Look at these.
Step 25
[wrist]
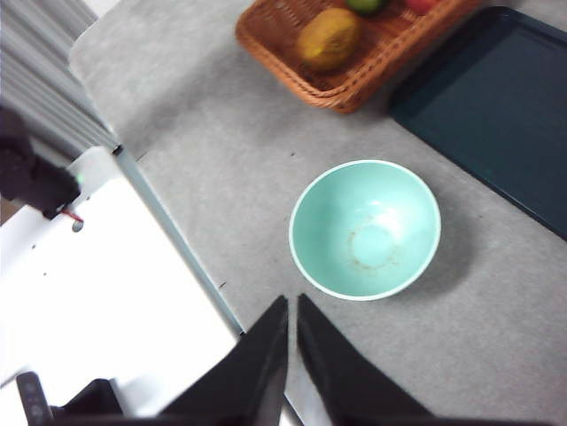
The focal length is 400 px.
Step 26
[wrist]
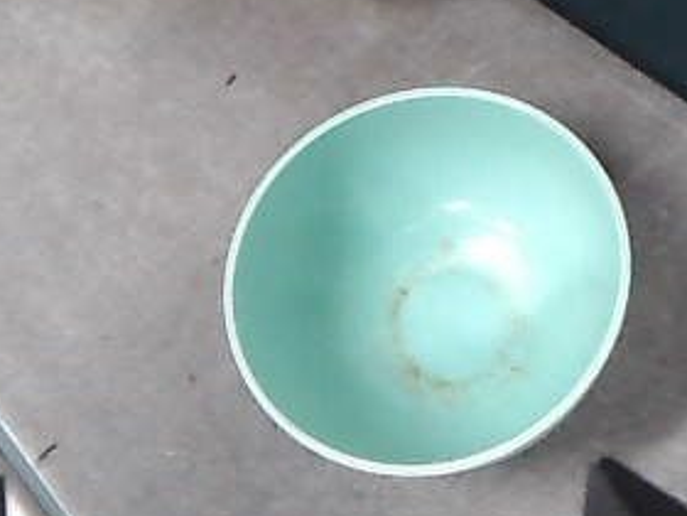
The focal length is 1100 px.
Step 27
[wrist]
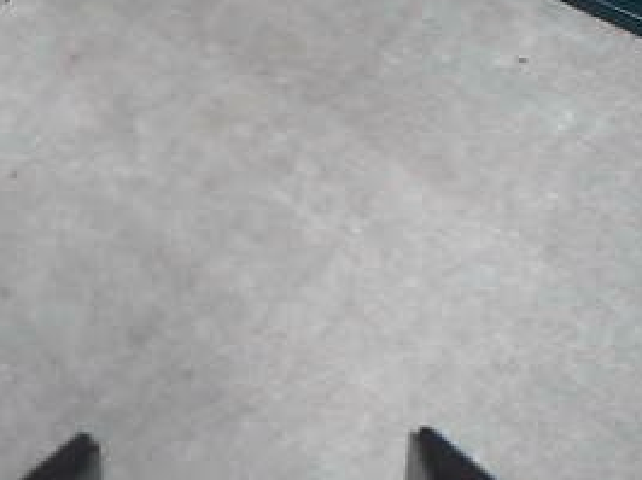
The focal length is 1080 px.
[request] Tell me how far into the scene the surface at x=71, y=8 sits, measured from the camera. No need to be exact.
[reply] About 403 millimeters
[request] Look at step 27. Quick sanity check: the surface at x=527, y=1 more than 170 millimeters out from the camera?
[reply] Yes
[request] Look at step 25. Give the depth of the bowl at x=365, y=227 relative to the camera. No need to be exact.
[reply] About 374 millimeters
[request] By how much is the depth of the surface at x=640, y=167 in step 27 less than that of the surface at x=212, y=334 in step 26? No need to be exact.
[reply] 62 millimeters
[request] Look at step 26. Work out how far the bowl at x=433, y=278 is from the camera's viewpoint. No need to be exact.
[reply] About 379 millimeters
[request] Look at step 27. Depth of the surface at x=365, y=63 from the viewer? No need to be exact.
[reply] About 368 millimeters
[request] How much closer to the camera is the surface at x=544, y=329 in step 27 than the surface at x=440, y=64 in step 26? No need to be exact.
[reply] 86 millimeters
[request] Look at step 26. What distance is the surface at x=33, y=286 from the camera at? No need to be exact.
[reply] About 426 millimeters
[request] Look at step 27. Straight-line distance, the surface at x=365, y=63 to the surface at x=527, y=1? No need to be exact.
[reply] About 57 millimeters
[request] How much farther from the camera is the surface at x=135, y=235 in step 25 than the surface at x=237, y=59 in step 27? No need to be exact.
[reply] 89 millimeters
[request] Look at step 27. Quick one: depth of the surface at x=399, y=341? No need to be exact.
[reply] About 333 millimeters
